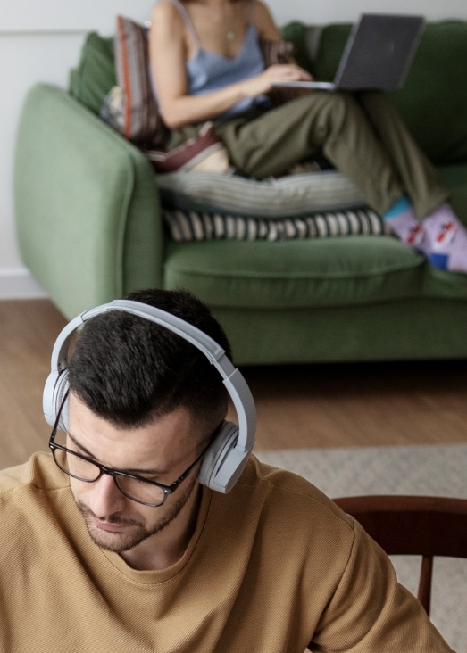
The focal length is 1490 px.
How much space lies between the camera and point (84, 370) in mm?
1347

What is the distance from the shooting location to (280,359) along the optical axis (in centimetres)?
404

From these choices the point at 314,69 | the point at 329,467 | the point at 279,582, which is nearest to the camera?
the point at 279,582

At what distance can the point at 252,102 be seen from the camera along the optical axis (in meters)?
4.20

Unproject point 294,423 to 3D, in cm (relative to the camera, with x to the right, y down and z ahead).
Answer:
(16, 26, 396)

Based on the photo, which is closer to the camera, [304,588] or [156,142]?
[304,588]

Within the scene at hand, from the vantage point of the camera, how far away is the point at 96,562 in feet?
4.72

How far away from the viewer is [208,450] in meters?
1.39

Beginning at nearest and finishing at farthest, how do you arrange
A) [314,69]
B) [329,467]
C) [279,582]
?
[279,582], [329,467], [314,69]

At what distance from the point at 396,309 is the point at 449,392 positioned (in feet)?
1.13

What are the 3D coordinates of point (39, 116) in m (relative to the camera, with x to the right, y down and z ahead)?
(-0.57, -0.62, 4.39)

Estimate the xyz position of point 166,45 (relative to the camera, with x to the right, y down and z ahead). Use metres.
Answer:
(-0.18, -0.77, 4.13)

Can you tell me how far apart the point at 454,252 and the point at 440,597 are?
4.00 feet

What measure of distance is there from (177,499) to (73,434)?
115 millimetres

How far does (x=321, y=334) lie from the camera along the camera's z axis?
13.3 feet

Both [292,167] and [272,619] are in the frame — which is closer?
[272,619]

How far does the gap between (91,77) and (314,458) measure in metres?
1.38

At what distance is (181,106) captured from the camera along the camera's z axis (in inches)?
163

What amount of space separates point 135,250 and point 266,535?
7.83ft

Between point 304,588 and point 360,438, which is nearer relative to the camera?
point 304,588

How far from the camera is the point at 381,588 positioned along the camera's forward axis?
1513 mm

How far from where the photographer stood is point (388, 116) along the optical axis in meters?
4.21

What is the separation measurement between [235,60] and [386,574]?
2894 mm
